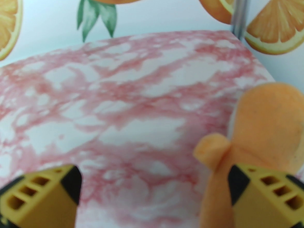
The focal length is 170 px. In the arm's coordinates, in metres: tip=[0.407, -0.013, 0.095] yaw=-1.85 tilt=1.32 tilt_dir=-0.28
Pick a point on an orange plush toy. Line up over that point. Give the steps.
Orange plush toy: pixel (271, 125)
Where the gripper would land: (159, 206)
Offset right in the picture ≈ 0.098 m
Offset up in the picture ≈ 0.039 m
Picture right, in the arm's axes = (cos(yaw), sin(yaw)) = (cos(-1.85), sin(-1.85)) = (-0.276, -0.961)
Picture up, in the arm's axes = (-sin(yaw), cos(yaw)) = (0.961, -0.276)
Move = offset right · picture right + offset up · picture up = 0.098 · (-0.276, -0.961) + 0.039 · (0.961, -0.276) = (0.010, -0.105) m
Target = tip + move = (0.407, -0.013) + (0.010, -0.105) = (0.417, -0.118) m
Distance to move = √(0.010² + (-0.105)²) = 0.105 m
Lined up before the move (within 0.02 m)? 0.105 ≥ 0.02, so no
